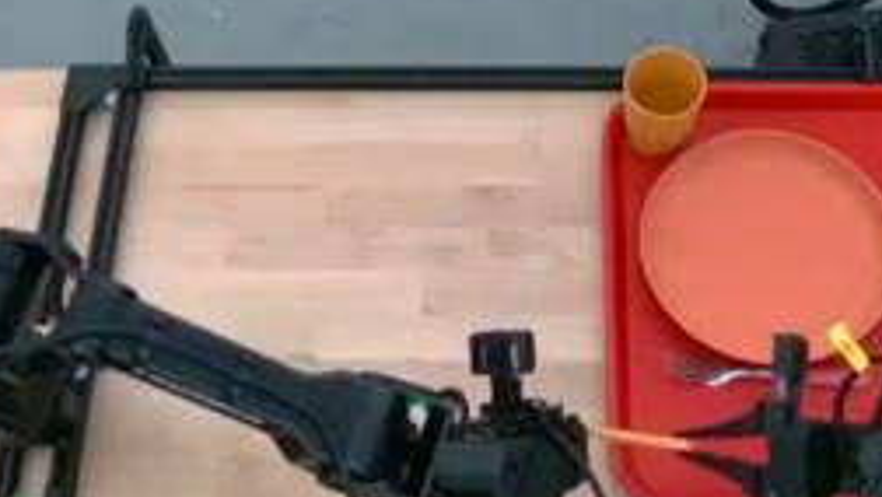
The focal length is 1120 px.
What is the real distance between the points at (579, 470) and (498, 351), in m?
0.114
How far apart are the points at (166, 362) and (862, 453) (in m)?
0.486
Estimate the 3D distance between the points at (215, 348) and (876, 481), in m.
0.471
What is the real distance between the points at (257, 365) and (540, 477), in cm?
20.0
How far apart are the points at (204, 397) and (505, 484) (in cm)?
19.7
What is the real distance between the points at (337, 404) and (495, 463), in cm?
10.9
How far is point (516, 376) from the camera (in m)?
0.852
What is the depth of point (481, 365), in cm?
87.2
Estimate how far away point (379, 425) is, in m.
0.732
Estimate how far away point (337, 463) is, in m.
0.714
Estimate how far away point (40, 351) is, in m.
0.661
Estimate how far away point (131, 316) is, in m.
0.672
